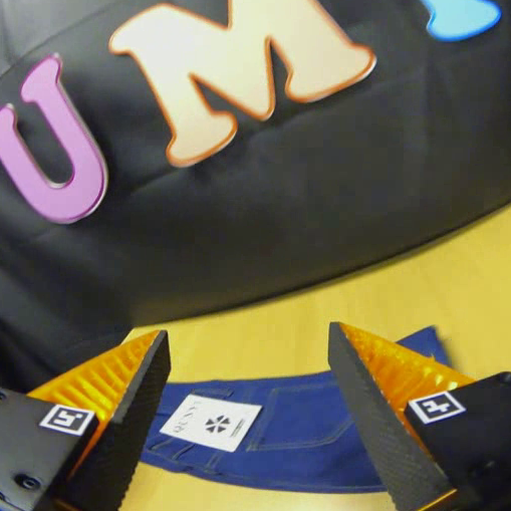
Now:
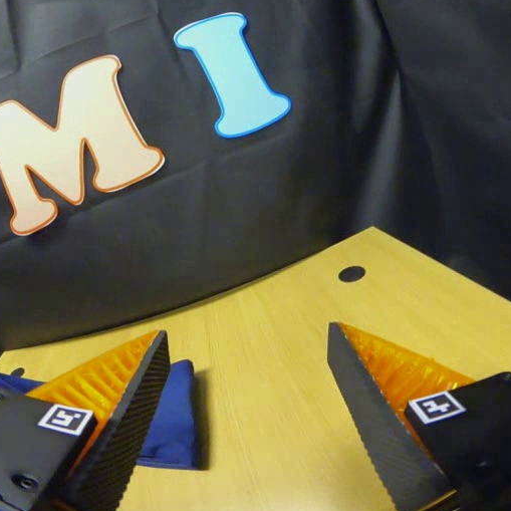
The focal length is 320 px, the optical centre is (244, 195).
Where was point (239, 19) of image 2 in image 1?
out of view
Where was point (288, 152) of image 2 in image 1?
[507, 62]
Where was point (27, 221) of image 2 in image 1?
[193, 145]
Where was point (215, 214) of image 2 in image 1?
[440, 133]
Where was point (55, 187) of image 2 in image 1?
[234, 97]
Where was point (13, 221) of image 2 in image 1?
[172, 147]
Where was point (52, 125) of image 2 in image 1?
[223, 24]
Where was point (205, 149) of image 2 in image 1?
[420, 52]
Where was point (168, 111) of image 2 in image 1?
[365, 11]
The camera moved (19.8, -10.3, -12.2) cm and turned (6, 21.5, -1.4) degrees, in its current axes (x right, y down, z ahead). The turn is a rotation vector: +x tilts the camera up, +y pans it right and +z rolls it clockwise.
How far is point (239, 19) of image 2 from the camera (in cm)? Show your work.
Same point in image 1: out of view, so can't triangulate
Depth ~ 61.7 cm
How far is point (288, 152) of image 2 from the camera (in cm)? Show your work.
Same point in image 1: (507, 62)
Lens distortion: too large to triangulate
Depth ~ 68.6 cm
